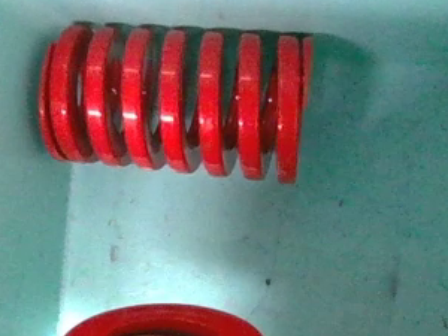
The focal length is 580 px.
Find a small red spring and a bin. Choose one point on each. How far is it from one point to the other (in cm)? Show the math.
Small red spring: at (114, 93), depth ≈ 11.9 cm
Bin: at (442, 257), depth ≈ 12.7 cm
Offset across the image ≈ 8.0 cm
Depth offset = 12.7 − 11.9 = 0.8 cm
Total distance = √(offset across the image² + depth offset²) = √(8.0² + 0.8²) = 8.0 cm
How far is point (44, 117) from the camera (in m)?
0.12
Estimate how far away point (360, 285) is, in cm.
13.1
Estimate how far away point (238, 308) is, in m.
0.14
